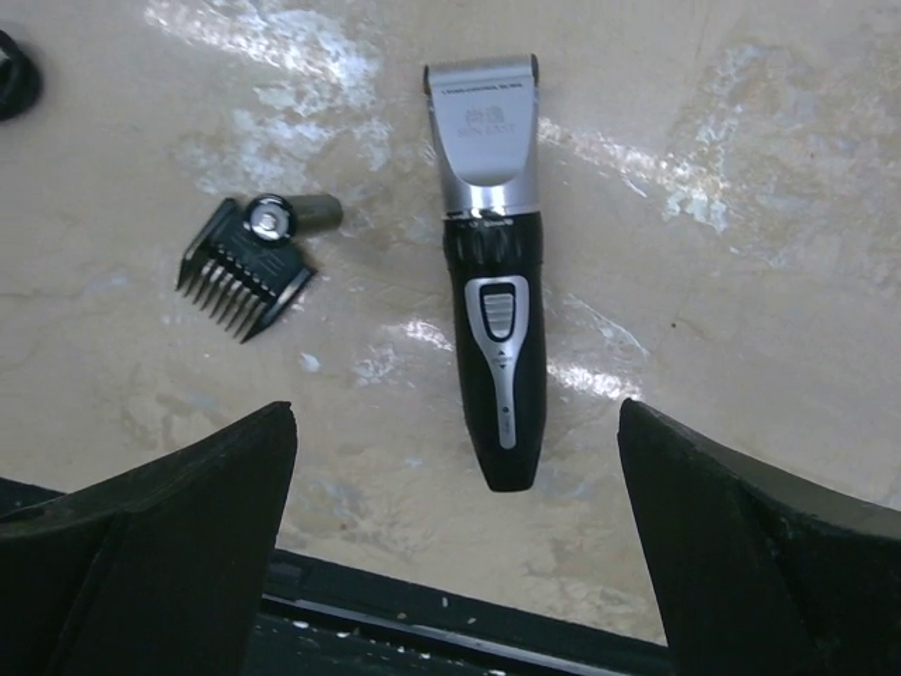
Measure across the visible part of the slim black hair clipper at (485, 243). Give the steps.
Actual span ≈ 17.7 cm
Edge pixels: (480, 61), (494, 489)
Apparent span = sqrt((494 - 480)^2 + (489 - 61)^2) = 428 px
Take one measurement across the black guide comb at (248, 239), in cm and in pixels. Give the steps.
Actual span ≈ 4.8 cm
Edge pixels: (215, 214), (307, 284)
Apparent span = sqrt((307 - 215)^2 + (284 - 214)^2) = 116 px
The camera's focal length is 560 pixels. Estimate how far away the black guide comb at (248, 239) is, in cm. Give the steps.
Depth = focal length * actual span / apparent span = 560 * 4.8 / 116 = 23.2 cm
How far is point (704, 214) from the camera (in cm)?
24.3
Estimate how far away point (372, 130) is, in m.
0.236
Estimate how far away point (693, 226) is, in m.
0.245
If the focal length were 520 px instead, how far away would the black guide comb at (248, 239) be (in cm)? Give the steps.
Depth = focal length * actual span / apparent span = 520 * 4.8 / 116 = 21.5 cm
